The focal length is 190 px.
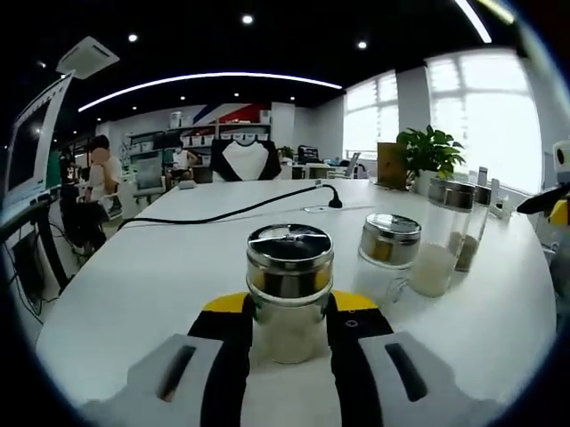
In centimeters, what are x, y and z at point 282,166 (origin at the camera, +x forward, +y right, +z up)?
(278.8, -12.4, 67.7)

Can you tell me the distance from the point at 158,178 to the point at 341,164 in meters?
3.299

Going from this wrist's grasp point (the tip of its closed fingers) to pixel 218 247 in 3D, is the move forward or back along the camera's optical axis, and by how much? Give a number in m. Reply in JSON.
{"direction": "forward", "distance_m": 0.131}

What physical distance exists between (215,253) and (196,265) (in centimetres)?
3.9

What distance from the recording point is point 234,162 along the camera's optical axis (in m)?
1.091

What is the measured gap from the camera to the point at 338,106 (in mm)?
4071

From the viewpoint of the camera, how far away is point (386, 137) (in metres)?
2.871

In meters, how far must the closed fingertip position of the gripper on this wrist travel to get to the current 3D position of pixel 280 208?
0.343

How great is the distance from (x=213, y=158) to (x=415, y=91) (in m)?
2.976

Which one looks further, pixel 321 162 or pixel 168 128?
pixel 168 128

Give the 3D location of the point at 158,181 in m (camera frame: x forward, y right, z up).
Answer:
(2.484, -2.180, 0.483)

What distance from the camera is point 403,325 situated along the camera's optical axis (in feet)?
0.388

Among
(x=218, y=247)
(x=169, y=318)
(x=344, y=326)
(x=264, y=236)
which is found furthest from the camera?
(x=218, y=247)

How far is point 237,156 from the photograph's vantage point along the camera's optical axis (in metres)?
1.106

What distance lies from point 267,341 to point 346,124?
4.590m

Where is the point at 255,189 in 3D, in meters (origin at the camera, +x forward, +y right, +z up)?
(0.736, -0.143, 0.089)

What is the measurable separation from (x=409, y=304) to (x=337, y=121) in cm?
486.1

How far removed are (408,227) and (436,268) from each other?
0.282ft

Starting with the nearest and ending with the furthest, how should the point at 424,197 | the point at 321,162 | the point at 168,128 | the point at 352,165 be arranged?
the point at 424,197 → the point at 352,165 → the point at 321,162 → the point at 168,128

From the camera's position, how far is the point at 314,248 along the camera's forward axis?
0.273 ft

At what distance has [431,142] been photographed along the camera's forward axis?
69.2 cm

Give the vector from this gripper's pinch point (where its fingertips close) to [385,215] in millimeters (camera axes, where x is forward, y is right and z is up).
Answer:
(2, 72, 47)

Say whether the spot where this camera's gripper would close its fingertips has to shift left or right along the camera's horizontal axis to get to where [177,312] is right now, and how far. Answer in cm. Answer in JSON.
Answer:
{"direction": "left", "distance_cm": 9.9}

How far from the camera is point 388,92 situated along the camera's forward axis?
8.333ft

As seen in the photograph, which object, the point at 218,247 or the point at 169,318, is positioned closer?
the point at 169,318

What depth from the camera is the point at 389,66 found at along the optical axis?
7.308ft

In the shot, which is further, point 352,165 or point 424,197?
point 352,165
